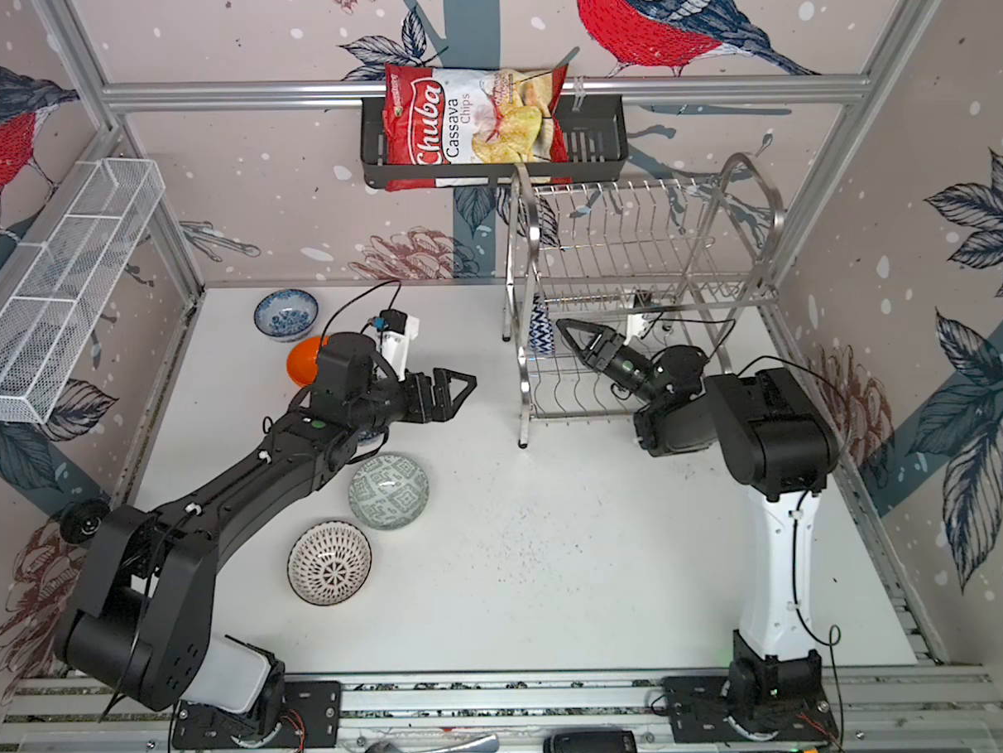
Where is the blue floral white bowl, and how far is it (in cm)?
(286, 314), 117.7 cm
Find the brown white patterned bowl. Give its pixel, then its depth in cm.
(328, 562), 86.0 cm
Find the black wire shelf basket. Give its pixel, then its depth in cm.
(589, 165), 96.4 cm
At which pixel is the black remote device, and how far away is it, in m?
(584, 747), 0.688 m
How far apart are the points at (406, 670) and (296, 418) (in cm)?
37.8
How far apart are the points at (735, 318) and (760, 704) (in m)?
0.492
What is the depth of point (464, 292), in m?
1.297
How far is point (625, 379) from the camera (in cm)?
91.4
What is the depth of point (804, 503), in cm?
61.4
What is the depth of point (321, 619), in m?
0.836
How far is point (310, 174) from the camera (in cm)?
111.3
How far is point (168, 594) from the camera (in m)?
0.435
